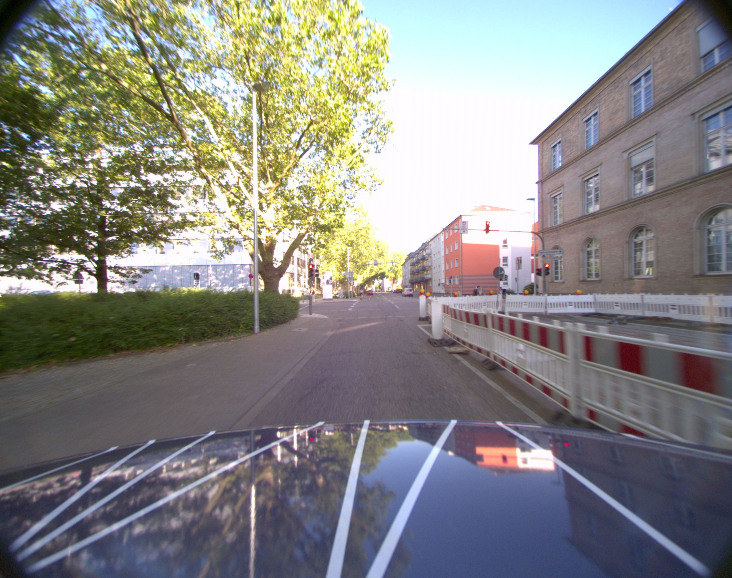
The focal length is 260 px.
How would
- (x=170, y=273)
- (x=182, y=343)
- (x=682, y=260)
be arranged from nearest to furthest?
(x=182, y=343) < (x=682, y=260) < (x=170, y=273)

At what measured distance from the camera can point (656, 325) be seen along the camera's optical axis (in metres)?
9.96

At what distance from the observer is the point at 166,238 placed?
648 inches

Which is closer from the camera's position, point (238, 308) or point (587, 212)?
point (238, 308)

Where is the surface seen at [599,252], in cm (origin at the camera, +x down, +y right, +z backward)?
(-243, 1446, -1600)

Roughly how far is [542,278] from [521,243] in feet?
63.4

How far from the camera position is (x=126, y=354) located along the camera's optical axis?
20.1 feet

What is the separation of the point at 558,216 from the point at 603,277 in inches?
262

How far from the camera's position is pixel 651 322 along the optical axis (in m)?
10.2

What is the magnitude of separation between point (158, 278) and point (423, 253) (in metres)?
52.6

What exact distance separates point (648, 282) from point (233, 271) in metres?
40.4

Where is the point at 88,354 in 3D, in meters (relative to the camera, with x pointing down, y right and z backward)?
(1.35, -6.03, -5.56)

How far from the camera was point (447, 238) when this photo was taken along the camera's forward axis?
4546 cm

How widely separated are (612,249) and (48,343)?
23.2 meters

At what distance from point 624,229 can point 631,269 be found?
7.32 ft

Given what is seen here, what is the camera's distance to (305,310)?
20.3 m

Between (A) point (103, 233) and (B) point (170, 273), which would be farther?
(B) point (170, 273)

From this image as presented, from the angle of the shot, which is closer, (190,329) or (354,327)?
(190,329)

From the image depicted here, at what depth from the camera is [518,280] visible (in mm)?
33200

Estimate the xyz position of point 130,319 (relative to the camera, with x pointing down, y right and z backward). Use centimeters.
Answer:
(69, -600, -650)

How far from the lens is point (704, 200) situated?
10.8 m

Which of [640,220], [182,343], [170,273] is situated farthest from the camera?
[170,273]

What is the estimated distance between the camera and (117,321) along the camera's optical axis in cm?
621
